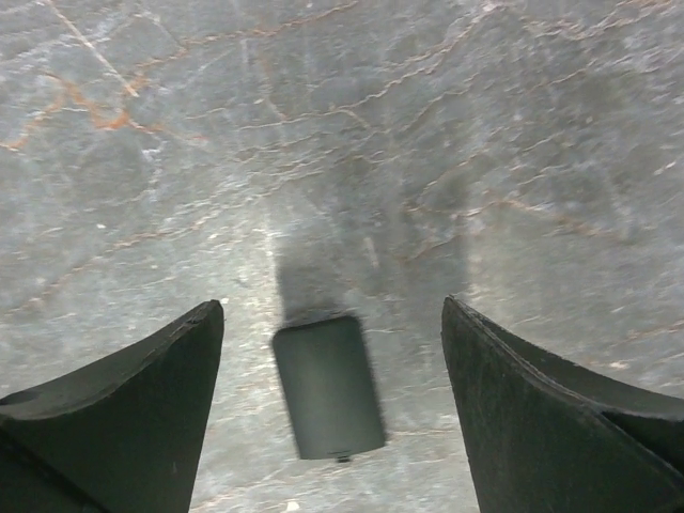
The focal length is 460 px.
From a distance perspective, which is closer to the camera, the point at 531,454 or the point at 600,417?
the point at 600,417

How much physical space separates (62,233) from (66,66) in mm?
71

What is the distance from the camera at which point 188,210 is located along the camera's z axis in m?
0.193

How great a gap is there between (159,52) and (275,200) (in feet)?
0.250

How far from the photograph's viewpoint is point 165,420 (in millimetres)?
99

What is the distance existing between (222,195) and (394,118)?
3.00 inches

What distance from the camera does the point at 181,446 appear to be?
10.9 centimetres

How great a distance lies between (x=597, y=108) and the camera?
172mm

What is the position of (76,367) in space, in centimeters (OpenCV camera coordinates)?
(-12.1, 5.0, 20.7)

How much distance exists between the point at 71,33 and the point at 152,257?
9.8cm

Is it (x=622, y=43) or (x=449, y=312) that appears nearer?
(x=449, y=312)

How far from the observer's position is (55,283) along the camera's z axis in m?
0.203

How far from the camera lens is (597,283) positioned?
0.589 feet

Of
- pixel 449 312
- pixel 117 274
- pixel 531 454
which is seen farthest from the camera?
pixel 117 274

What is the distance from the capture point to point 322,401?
0.634 ft

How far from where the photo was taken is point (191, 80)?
18.6 centimetres

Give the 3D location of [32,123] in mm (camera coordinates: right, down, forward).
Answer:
(-133, -57, 195)
